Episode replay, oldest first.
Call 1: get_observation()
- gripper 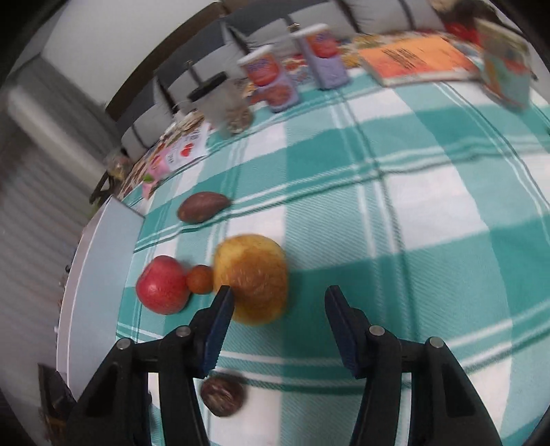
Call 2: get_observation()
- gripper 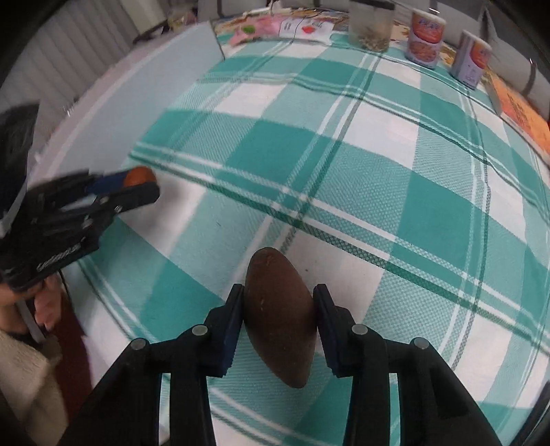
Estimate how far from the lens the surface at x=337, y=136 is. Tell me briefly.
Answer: About 18.5 centimetres from the camera.
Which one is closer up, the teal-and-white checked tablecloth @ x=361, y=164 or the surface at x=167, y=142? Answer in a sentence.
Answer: The teal-and-white checked tablecloth @ x=361, y=164 sits closer.
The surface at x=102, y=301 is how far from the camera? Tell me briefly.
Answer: 17.3 centimetres from the camera.
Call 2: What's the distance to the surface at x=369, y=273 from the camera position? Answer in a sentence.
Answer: It's roughly 14.3 centimetres from the lens.
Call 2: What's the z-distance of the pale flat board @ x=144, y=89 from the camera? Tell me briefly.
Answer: Looks like 20.6 centimetres.
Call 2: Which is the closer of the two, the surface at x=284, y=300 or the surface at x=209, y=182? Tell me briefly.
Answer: Going with the surface at x=284, y=300.
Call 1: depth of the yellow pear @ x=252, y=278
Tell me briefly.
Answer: 11.7 centimetres from the camera.
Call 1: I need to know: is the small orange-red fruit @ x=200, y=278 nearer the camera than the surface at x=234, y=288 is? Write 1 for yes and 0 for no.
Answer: 0
